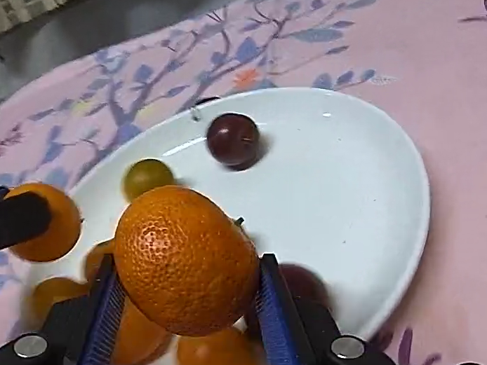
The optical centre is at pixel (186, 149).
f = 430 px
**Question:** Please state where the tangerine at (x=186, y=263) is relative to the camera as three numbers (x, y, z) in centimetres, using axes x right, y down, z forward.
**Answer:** -0.1, 2.6, 10.4

